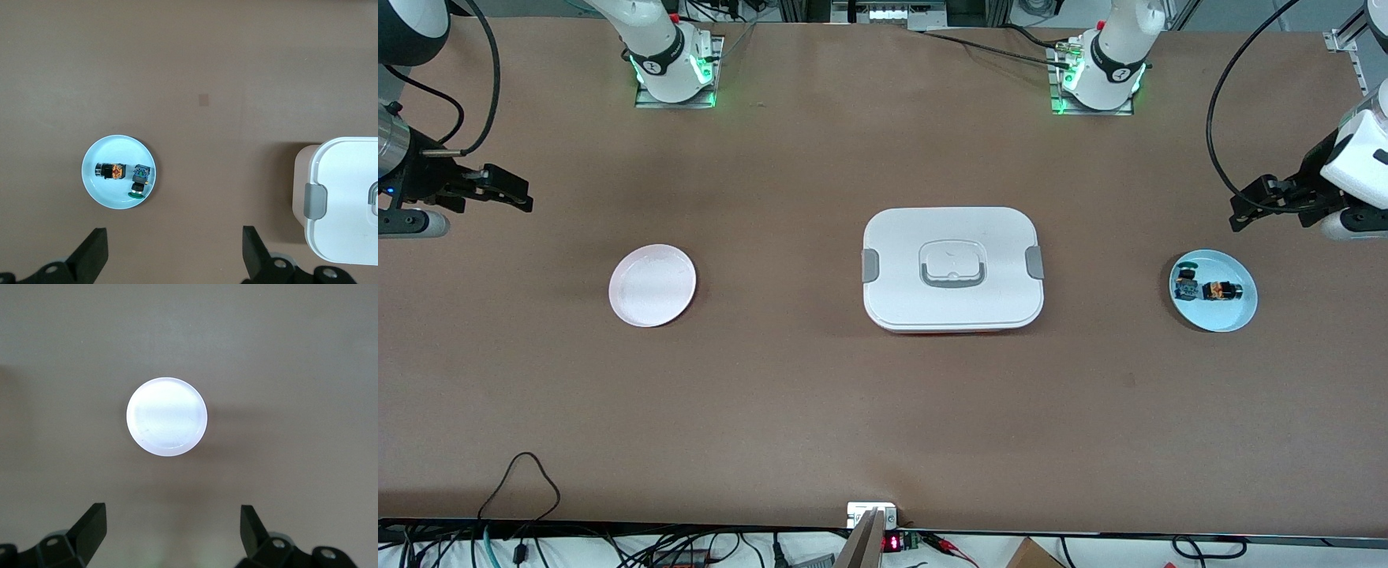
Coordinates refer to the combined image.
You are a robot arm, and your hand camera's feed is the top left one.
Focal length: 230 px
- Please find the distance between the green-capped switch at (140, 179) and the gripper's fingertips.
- It measures 40.0 cm.
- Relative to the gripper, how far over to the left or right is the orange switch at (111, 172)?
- Just about 18.2 cm to the left.
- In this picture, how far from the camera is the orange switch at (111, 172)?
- I'd say 54.9 cm.
